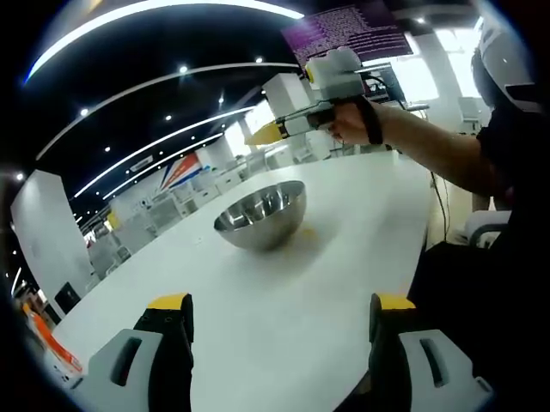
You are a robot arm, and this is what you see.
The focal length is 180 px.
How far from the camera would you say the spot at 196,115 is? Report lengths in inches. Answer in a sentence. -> The camera is separated from the spot at 196,115 by 162.5 inches.
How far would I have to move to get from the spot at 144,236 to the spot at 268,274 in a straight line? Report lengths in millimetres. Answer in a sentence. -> The spot at 144,236 and the spot at 268,274 sit about 2259 millimetres from each other.
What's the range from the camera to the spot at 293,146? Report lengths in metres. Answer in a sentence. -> In camera coordinates, the spot at 293,146 has a depth of 3.997 metres.
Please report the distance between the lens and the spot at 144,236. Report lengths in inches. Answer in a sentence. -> From the viewpoint of this photo, the spot at 144,236 is 70.4 inches away.
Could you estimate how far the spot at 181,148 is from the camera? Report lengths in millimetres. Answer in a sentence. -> The camera sees the spot at 181,148 at a depth of 5427 millimetres.
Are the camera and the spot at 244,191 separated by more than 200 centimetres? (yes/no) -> No.
